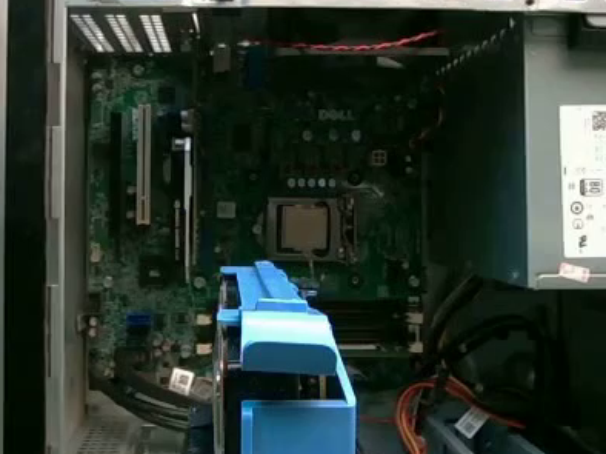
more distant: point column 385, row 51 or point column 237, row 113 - point column 237, row 113
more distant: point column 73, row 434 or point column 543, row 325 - point column 543, row 325
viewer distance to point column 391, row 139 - 45.4cm
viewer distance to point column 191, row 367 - 43.6cm
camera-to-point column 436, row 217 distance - 45.7cm
